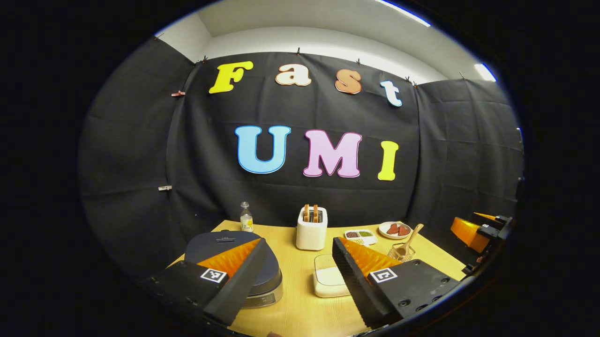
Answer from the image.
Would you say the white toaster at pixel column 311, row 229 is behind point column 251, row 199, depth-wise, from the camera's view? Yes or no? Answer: No
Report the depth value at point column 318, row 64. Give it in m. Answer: Around 0.80 m
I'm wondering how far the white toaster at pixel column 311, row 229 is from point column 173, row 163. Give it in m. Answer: Around 0.96 m
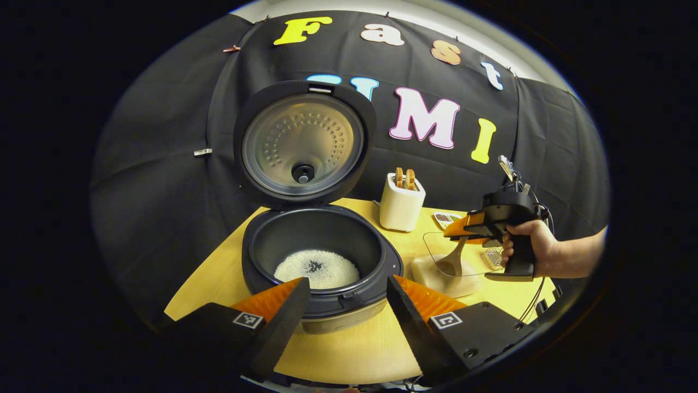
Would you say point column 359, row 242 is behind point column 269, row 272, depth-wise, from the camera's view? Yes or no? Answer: Yes
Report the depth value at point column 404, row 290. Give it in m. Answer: Around 0.11 m
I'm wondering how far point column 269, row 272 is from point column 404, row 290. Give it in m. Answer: Around 0.23 m
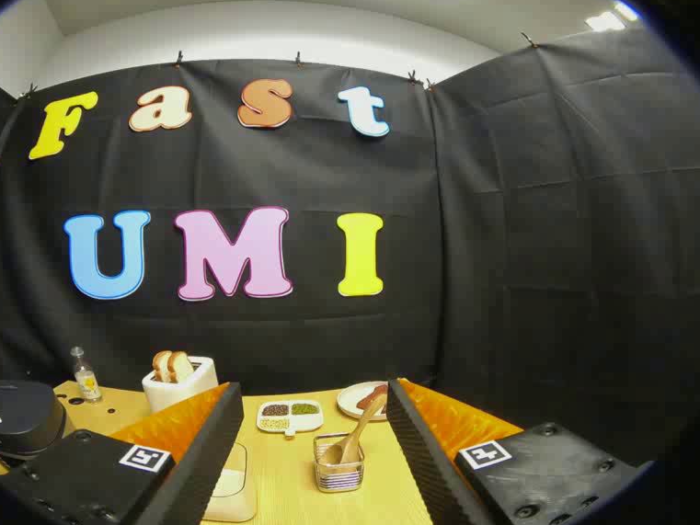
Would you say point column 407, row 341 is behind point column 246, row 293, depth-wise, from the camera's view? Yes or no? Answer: Yes
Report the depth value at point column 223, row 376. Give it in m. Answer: Around 0.81 m
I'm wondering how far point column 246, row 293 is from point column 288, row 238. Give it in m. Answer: Around 0.24 m
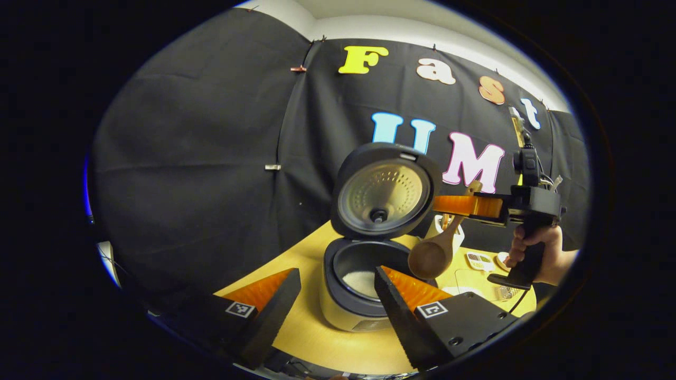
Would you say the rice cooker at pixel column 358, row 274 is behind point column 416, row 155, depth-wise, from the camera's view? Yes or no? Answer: Yes
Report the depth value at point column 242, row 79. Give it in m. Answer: Around 0.50 m
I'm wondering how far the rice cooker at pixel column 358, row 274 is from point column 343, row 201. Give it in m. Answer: Around 0.23 m
